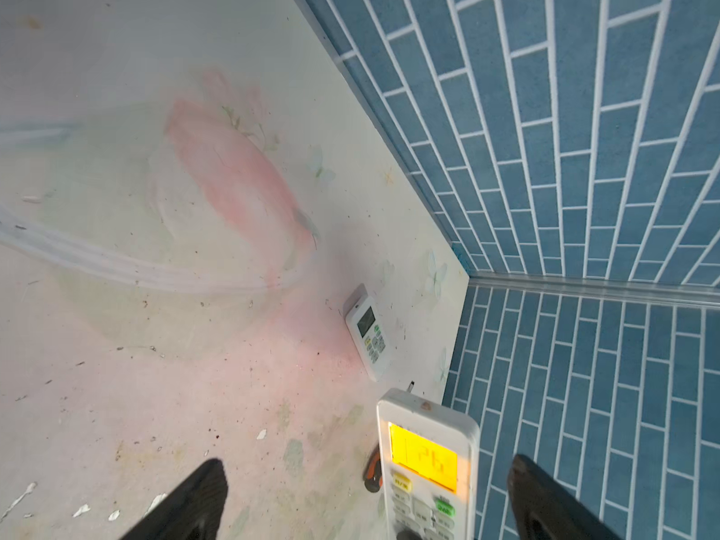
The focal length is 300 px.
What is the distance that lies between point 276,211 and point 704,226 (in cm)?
62.1

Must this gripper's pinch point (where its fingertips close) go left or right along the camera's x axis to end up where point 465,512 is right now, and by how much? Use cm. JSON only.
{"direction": "right", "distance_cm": 5.5}

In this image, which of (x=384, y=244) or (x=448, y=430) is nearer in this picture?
(x=448, y=430)

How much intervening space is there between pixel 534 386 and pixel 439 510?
0.68 m

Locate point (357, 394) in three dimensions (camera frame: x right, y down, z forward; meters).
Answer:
(-0.004, 0.180, 0.453)

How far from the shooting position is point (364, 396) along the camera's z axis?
46.9 cm

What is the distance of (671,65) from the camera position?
0.30 m

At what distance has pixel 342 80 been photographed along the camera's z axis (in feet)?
1.29

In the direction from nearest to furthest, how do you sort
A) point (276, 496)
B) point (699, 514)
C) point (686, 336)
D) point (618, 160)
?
point (276, 496) < point (618, 160) < point (699, 514) < point (686, 336)

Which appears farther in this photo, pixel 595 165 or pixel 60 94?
pixel 595 165

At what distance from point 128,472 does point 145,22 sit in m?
0.31

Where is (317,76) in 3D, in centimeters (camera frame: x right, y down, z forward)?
(-4.8, -20.2, 35.9)

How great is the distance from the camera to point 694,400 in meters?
0.55

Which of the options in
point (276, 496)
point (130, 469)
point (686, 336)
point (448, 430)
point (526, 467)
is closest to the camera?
point (526, 467)

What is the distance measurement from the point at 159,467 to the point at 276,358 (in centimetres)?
13.1

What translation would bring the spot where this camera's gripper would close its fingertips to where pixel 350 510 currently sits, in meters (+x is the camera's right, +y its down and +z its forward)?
(-0.015, 0.304, 0.370)

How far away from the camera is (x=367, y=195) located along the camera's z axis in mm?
447

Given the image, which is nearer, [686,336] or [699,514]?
[699,514]

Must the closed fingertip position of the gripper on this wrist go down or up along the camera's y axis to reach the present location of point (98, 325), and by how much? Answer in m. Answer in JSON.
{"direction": "up", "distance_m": 0.022}

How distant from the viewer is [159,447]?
243 mm

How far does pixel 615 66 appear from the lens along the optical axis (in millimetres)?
320

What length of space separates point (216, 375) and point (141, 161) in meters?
0.17

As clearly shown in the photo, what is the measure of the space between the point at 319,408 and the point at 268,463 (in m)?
0.09

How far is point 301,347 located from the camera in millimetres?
361

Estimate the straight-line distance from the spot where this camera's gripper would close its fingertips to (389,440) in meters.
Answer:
0.08

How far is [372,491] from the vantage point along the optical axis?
1.626 ft

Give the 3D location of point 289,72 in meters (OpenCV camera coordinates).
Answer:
(-0.073, -0.189, 0.330)
